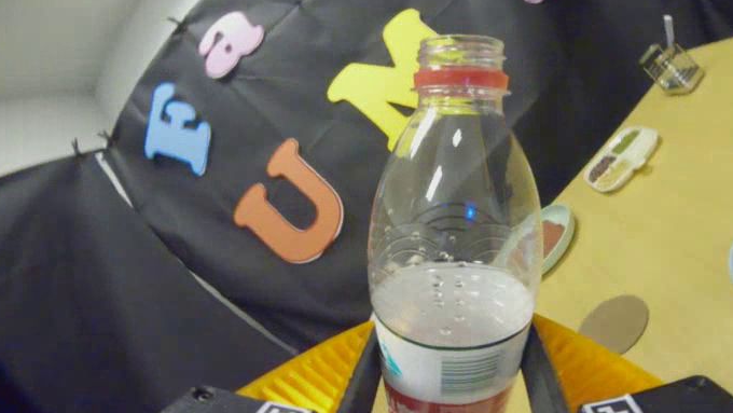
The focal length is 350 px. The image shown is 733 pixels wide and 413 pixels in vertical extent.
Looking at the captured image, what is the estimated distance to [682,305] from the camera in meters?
0.223

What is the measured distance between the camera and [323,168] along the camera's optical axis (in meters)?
0.939

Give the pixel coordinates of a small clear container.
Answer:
(672, 67)

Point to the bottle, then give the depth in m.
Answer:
[453, 258], 0.099 m

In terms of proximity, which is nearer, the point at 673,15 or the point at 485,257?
the point at 485,257

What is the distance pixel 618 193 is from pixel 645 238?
15.4 centimetres

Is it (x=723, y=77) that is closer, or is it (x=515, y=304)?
(x=515, y=304)

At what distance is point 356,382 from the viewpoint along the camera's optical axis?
10.4 cm

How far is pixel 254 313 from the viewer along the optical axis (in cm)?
105.8

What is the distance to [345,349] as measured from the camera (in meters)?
0.124

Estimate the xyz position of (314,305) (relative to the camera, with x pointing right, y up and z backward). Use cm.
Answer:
(-16.3, -32.9, -99.3)

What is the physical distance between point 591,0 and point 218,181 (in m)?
1.243

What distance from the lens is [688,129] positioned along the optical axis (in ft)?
1.236

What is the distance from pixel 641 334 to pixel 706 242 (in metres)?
0.139

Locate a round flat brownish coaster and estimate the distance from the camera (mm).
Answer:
[614, 322], 289 mm

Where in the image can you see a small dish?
(555, 234)

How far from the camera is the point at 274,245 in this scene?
39.82 inches

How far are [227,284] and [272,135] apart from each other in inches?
21.25

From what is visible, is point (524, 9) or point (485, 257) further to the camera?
point (524, 9)

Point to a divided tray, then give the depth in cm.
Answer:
(622, 159), 47.7 cm

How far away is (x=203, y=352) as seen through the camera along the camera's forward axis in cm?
86.1

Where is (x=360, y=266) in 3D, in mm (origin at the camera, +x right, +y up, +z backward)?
(-20, -186, -944)
